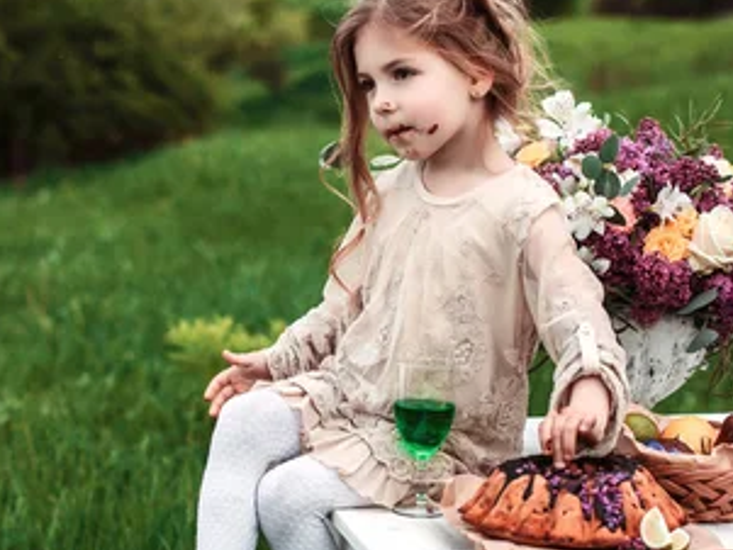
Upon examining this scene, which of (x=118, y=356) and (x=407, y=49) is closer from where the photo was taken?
(x=407, y=49)

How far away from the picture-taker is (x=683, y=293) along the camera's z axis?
7.55ft

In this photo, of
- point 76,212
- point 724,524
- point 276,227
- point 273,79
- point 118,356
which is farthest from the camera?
point 273,79

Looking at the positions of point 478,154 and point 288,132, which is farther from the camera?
point 288,132

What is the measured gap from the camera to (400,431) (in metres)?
2.11

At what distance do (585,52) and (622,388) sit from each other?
26.4m

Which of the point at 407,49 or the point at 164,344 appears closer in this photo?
the point at 407,49

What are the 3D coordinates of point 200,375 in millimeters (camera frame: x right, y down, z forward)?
(-619, 378, 5303)

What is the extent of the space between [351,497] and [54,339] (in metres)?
4.77

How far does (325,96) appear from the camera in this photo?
32.5 meters

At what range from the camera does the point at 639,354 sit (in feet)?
7.95

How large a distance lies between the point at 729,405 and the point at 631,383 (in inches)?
120

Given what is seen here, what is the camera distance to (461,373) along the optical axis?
7.58 ft

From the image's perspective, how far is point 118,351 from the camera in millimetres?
6386

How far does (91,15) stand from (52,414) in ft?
51.6

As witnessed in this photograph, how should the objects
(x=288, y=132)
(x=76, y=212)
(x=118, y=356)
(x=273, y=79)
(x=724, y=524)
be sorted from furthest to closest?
(x=273, y=79) → (x=288, y=132) → (x=76, y=212) → (x=118, y=356) → (x=724, y=524)

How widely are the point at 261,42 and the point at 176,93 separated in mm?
5473

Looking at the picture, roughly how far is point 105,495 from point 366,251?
1.68m

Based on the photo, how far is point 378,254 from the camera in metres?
2.47

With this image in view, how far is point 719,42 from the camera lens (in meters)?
27.6

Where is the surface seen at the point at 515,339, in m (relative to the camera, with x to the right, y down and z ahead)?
(0.24, 0.11, 2.34)

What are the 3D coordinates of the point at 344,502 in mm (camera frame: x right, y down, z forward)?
(-34, 357, 2221)

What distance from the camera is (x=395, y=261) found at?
7.90 feet
